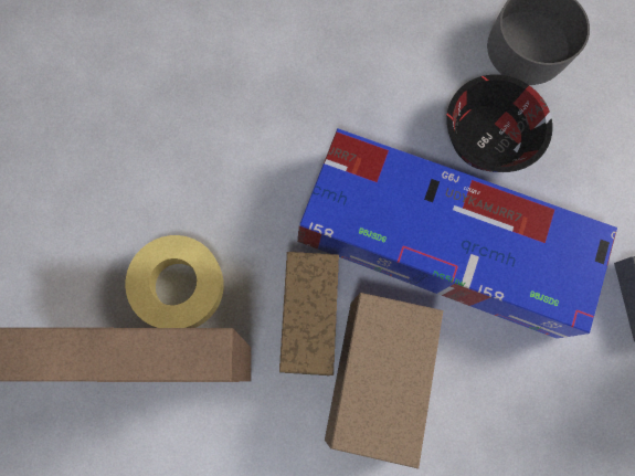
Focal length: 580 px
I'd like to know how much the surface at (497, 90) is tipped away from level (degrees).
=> 68
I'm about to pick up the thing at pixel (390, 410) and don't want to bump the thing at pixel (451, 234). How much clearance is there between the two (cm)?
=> 2.0
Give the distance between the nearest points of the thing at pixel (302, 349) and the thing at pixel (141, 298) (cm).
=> 4.3
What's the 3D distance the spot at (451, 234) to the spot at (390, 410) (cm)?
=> 11.7
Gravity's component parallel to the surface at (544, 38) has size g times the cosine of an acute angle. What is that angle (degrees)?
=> 90
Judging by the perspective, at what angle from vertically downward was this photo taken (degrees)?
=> 14
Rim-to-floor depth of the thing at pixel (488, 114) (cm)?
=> 2.2
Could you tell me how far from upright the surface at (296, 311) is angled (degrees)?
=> 90
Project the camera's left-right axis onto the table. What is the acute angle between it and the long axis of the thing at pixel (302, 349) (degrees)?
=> 87
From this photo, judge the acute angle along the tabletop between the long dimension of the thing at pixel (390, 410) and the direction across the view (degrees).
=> 79
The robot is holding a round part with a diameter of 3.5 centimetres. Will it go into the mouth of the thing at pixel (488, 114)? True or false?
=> True.
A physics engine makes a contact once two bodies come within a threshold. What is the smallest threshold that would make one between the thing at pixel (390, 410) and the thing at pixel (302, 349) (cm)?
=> 0.6
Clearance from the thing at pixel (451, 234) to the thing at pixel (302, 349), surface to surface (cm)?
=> 0.9
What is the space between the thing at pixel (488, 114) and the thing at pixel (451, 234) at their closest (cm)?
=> 1.7
